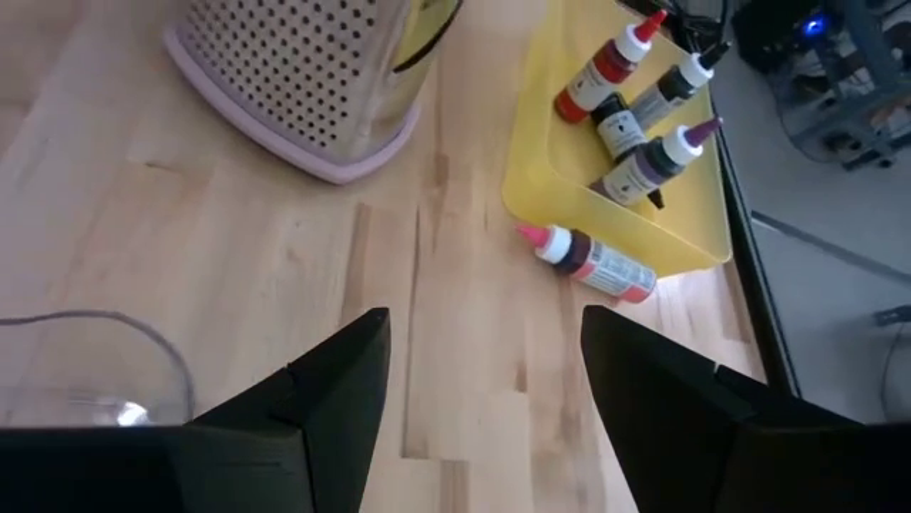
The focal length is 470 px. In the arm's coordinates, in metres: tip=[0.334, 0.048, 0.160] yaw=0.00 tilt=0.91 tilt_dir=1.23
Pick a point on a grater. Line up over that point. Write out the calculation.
Grater: pixel (305, 66)
Going straight down, the gripper lands at: (344, 425)
Offset right in the picture ≈ -0.056 m
Offset up in the picture ≈ 0.160 m
Picture right, in the arm's axes = (cos(yaw), sin(yaw)) = (cos(0.00), sin(0.00)) = (1.000, 0.000)
Picture up, in the arm's axes = (-sin(yaw), cos(yaw)) = (0.000, 1.000)
Move = offset right × picture right + offset up × picture up = -0.056 × (1.000, 0.000) + 0.160 × (0.000, 1.000) = (-0.056, 0.160) m
Target = tip + move = (0.334, 0.048) + (-0.056, 0.160) = (0.278, 0.208) m
Length of the move = √((-0.056)² + 0.160²) = 0.170 m
Lined up to begin with (within 0.02 m)? 0.170 ≥ 0.02, so no
